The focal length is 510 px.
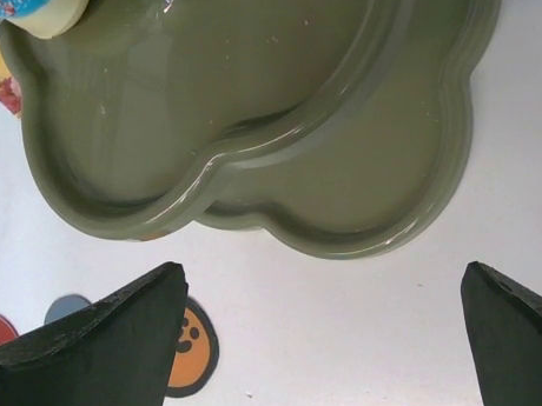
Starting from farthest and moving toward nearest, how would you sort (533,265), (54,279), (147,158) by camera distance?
(54,279) → (533,265) → (147,158)

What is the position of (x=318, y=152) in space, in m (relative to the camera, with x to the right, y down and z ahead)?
(0.033, -0.034, 0.342)

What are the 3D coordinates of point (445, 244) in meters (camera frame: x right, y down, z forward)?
(0.105, 0.025, 0.296)

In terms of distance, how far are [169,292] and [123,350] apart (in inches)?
1.22

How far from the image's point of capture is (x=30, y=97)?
28.0 centimetres

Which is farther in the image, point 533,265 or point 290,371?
point 290,371

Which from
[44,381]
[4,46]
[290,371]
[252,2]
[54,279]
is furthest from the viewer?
[54,279]

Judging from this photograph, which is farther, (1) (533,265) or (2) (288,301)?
(2) (288,301)

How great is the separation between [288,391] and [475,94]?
0.762 ft

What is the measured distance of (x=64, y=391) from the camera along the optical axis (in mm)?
83

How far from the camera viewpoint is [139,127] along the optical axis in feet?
0.809

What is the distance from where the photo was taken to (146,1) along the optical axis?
24.3 cm

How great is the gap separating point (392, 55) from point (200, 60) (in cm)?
8.9

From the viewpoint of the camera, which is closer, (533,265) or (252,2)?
(252,2)

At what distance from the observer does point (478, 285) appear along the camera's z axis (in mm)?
126

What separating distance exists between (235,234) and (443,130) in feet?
0.559

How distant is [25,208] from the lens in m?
0.523

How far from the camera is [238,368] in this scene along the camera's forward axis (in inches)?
14.79

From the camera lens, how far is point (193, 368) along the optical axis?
1.303 ft

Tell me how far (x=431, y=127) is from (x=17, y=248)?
42.4cm

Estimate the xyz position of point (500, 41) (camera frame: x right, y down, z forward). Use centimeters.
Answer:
(13.3, -9.4, 28.3)

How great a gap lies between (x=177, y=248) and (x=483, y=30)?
10.72 inches

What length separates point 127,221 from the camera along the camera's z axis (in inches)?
9.10
